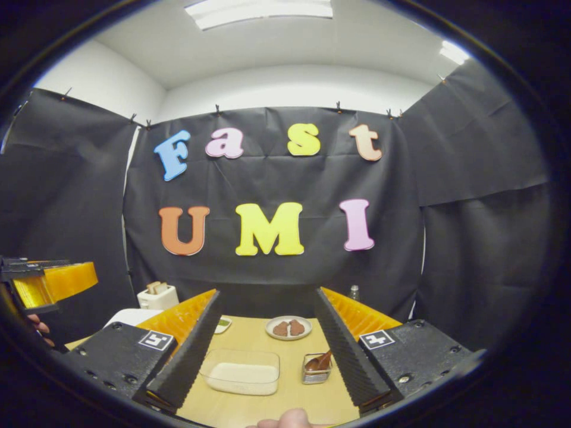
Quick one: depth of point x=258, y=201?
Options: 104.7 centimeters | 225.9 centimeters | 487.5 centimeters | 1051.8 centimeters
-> 104.7 centimeters
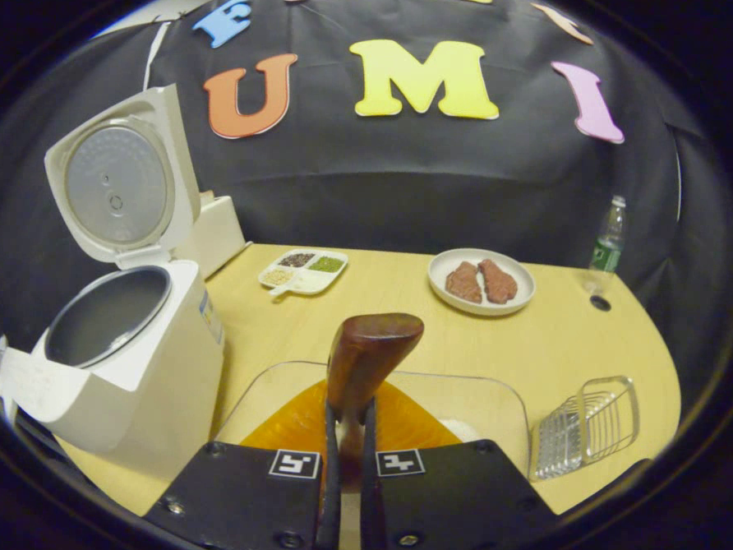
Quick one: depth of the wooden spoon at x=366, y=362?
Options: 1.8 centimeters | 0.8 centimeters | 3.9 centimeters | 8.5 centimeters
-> 8.5 centimeters
